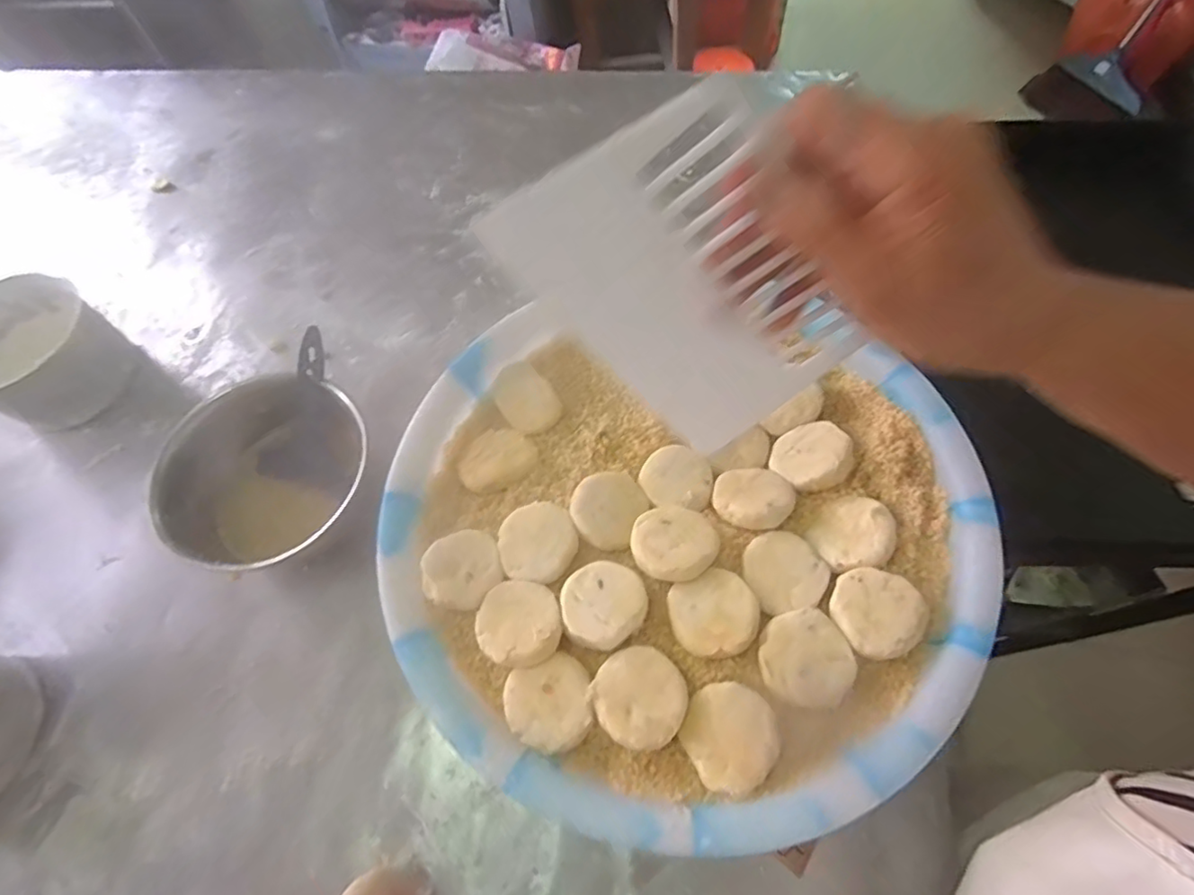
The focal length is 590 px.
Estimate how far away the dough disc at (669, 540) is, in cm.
41.6
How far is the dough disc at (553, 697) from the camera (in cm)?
37.0
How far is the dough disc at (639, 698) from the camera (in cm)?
36.5
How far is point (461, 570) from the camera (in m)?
0.405
